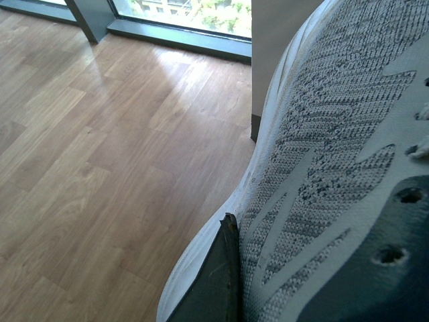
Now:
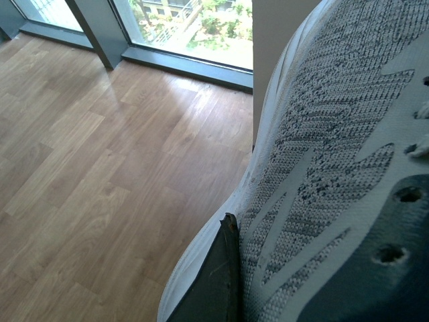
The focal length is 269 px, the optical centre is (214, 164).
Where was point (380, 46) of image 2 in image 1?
moved
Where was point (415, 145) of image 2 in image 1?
on the gripper
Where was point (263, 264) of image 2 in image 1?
on the gripper
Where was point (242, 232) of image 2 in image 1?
on the gripper
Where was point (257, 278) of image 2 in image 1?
on the gripper
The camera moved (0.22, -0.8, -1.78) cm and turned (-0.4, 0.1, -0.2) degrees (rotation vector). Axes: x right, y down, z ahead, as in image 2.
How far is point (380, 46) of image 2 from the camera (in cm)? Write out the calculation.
Same point in image 1: it moved, so can't triangulate
Estimated depth ≈ 8.9 cm
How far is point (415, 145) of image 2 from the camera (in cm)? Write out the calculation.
Same point in image 1: it moves with the camera, so can't triangulate
Estimated depth ≈ 6.2 cm
